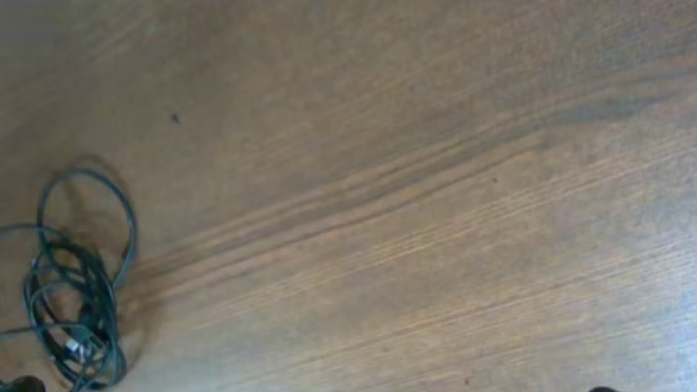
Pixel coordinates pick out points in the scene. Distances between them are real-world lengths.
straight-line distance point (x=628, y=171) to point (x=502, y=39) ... 9.5 centimeters
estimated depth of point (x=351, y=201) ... 33.3 centimeters
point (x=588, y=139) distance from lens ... 29.5 centimeters
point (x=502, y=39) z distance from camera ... 30.2 centimeters
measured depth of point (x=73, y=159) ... 38.6 centimeters
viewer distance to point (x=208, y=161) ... 35.7 centimeters
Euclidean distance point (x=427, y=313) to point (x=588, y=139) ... 13.1 centimeters
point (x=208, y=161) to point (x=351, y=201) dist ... 10.0 centimeters
